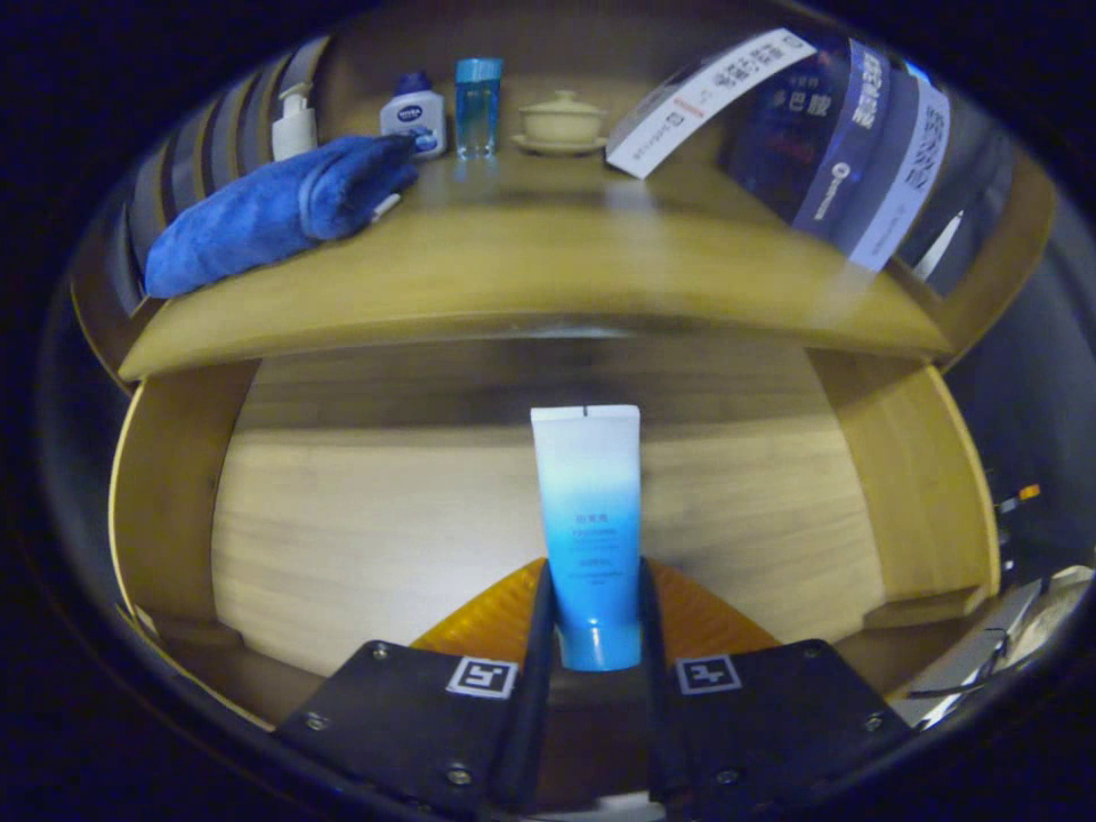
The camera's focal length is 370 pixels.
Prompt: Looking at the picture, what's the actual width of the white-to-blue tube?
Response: It's about 32 mm across.

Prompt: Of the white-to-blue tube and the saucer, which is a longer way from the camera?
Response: The saucer, I'd say.

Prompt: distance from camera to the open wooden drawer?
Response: The depth is 171 mm.

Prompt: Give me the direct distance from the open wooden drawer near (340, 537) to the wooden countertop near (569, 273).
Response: Straight line: 202 mm.

